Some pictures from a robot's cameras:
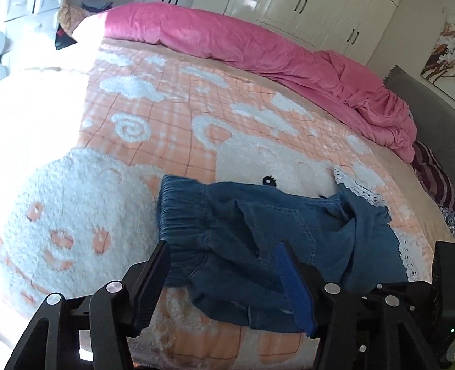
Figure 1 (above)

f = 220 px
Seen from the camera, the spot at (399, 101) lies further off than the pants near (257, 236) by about 61.9 centimeters.
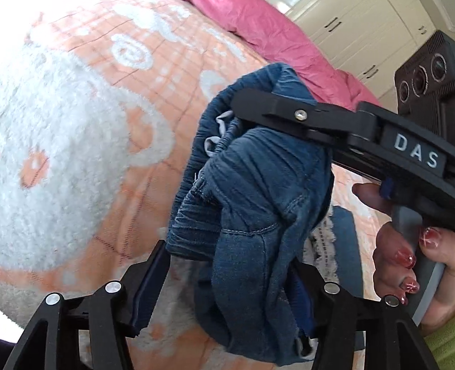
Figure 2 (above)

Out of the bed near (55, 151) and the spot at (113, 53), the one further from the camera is the spot at (113, 53).
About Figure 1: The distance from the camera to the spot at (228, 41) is 71.3 centimeters.
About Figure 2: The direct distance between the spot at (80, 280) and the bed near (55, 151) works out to 8.3 centimeters.
